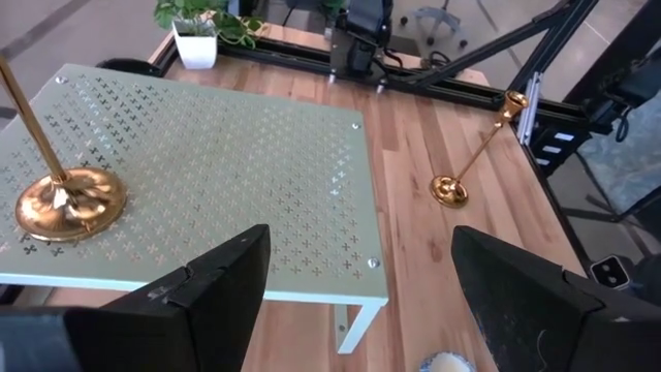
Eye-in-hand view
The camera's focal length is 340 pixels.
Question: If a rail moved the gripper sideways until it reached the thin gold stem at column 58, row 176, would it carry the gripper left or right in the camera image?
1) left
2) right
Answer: 1

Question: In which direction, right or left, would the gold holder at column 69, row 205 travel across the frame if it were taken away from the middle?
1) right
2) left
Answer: 2

